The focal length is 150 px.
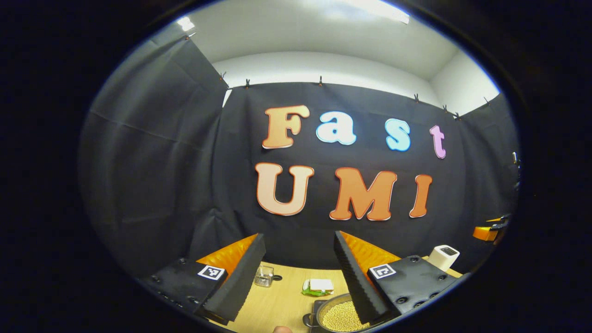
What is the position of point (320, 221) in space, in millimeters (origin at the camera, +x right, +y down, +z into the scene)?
(113, 262, 606)

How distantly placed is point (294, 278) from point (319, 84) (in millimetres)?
980

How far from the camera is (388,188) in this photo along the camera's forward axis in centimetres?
56.3

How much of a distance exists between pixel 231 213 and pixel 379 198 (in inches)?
28.29

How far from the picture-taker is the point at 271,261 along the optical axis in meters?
0.638

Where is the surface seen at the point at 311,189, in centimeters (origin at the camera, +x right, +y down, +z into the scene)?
(7.0, 9.9, 60.4)

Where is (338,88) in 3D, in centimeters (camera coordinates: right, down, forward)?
(20.9, -44.2, 59.4)

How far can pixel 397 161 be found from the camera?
0.562 meters

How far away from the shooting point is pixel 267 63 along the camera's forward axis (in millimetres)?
666

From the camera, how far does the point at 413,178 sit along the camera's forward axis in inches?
21.66

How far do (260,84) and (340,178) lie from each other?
68.0 centimetres

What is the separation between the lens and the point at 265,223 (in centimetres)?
63.1

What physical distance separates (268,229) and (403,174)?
69.8 cm

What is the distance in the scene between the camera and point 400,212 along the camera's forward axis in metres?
0.553

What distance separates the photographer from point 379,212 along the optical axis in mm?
569

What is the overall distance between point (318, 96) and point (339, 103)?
103 mm

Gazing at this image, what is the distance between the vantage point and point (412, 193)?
549mm

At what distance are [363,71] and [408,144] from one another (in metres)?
0.510
